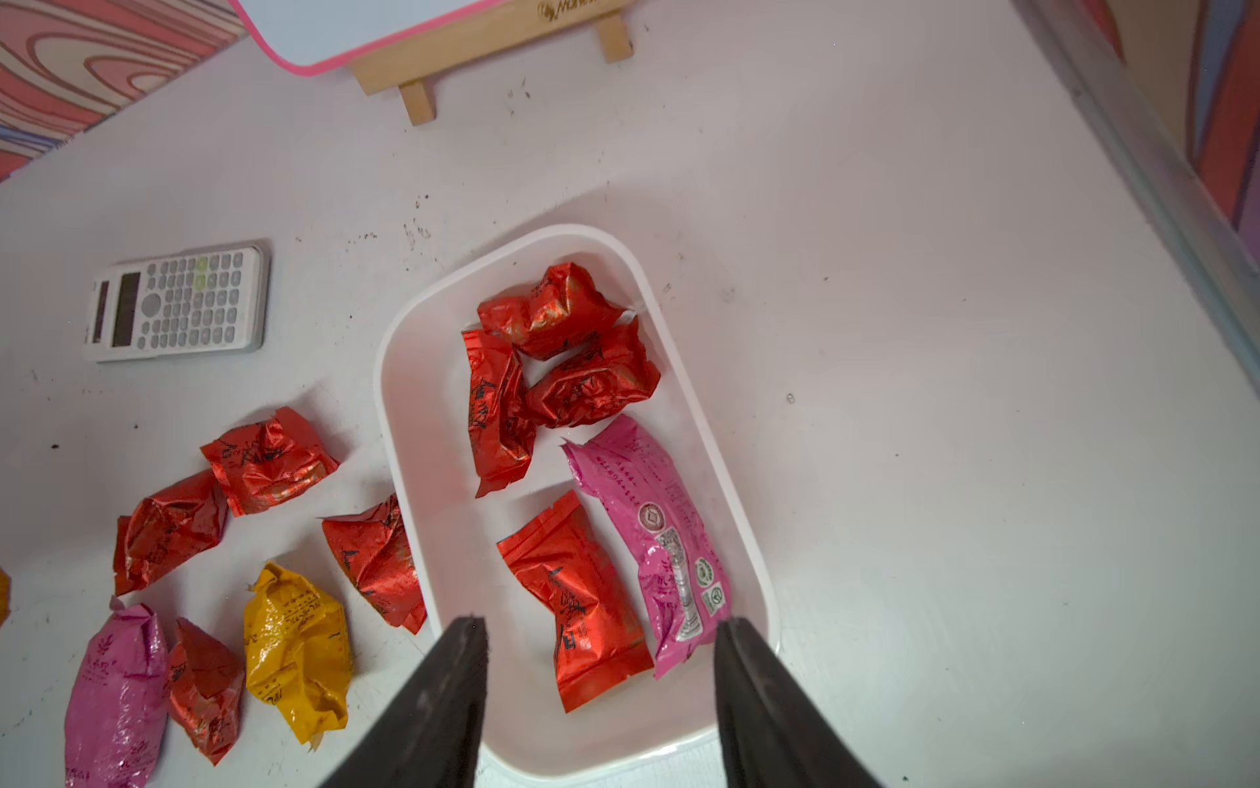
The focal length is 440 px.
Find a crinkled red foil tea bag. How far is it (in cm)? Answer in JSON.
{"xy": [269, 458], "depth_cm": 30.7}
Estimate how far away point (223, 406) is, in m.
0.35
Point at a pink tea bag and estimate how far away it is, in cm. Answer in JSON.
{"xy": [623, 466], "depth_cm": 24.7}
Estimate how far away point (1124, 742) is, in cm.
22.1
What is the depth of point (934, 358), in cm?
26.3
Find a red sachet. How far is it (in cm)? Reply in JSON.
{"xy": [553, 553], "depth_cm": 25.9}
